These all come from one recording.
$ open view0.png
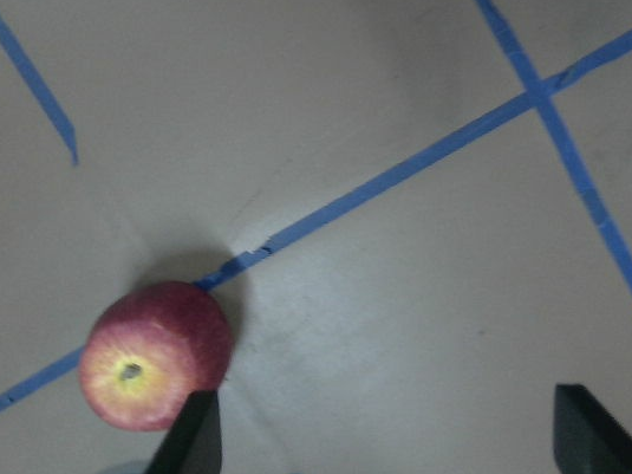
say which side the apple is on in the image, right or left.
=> left
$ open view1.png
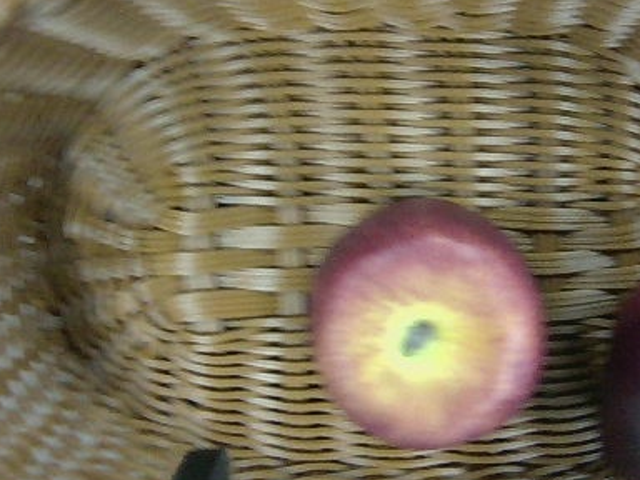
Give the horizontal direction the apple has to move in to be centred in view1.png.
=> left
